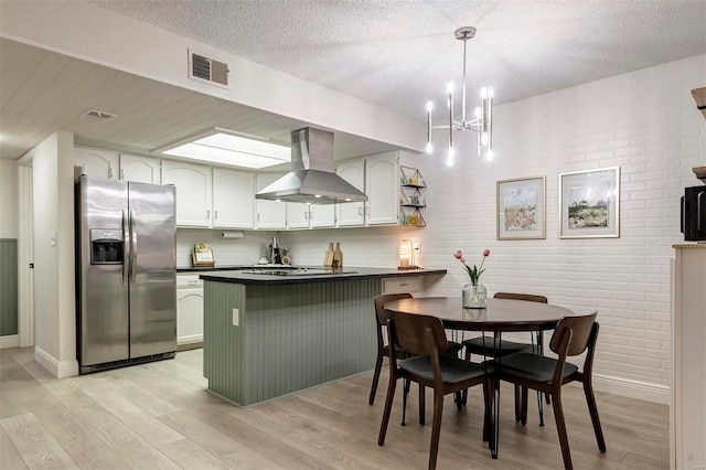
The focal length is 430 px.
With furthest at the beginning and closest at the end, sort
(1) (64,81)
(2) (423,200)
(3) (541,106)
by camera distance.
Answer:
(2) (423,200), (3) (541,106), (1) (64,81)

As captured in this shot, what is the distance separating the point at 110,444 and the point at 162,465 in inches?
19.5

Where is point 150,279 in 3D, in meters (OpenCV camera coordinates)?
(-2.09, 0.46, 4.45)

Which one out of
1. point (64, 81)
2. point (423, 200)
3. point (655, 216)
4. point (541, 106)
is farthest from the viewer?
point (423, 200)

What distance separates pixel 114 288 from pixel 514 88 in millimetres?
4192

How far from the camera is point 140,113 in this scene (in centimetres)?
346

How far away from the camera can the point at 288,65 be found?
11.0ft

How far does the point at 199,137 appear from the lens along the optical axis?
4102 mm

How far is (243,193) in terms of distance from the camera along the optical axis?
585cm

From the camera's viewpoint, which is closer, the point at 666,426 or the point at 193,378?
the point at 666,426

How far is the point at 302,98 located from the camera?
3635 millimetres

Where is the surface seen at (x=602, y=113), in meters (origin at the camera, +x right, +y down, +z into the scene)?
(2.09, -1.02, 3.61)

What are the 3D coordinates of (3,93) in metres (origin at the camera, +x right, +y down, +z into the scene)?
(-2.47, -1.00, 3.04)

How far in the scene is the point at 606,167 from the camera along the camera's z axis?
3576 millimetres

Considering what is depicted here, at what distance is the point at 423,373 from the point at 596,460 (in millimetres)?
1036

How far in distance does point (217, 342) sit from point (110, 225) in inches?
69.0

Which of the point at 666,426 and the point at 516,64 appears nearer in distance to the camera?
the point at 666,426

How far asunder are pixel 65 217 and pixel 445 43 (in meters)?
3.64

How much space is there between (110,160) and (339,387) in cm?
346

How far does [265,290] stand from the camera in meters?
3.32

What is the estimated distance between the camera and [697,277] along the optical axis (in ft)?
6.01

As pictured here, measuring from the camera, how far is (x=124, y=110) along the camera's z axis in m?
3.40

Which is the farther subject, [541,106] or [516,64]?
[541,106]
